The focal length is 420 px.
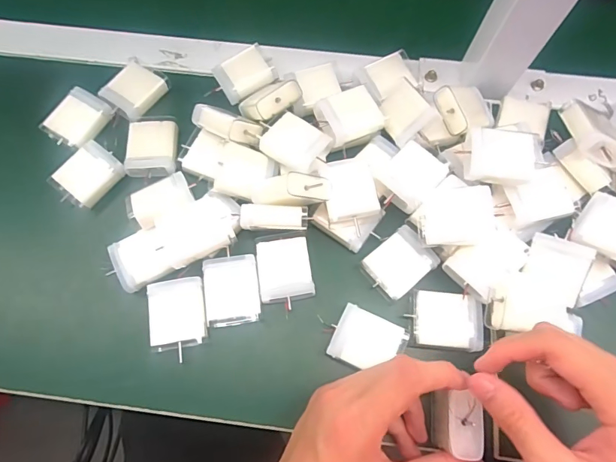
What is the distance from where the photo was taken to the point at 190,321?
1.042ft

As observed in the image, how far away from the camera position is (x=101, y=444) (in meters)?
0.514

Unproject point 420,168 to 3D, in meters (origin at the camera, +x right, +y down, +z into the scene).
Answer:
(0.089, -0.050, 0.337)

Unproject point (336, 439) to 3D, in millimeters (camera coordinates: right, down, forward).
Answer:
(16, 118, 241)

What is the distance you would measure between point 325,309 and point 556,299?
6.58 inches

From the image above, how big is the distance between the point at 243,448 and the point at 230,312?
19.0 centimetres

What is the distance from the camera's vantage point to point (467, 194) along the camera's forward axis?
0.328 metres

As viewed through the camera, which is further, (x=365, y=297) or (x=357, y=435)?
(x=365, y=297)

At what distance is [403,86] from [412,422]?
268 mm

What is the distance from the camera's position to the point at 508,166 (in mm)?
317

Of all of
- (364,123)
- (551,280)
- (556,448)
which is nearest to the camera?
(556,448)

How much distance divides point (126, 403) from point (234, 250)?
0.446 ft

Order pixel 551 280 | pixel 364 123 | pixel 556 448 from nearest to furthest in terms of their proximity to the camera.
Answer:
pixel 556 448, pixel 551 280, pixel 364 123

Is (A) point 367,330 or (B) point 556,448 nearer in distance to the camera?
(B) point 556,448

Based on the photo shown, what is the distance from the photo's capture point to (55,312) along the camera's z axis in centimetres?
33.4

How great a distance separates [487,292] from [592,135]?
14.9cm

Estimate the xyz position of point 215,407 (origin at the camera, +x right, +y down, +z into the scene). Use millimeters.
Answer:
(-68, 130, 313)

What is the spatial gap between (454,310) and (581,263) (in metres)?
0.096

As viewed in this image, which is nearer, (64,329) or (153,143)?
(64,329)

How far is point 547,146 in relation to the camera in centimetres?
36.2

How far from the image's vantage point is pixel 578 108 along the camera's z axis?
0.342 meters

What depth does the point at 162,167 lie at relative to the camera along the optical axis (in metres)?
0.359

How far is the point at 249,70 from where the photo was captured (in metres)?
0.380
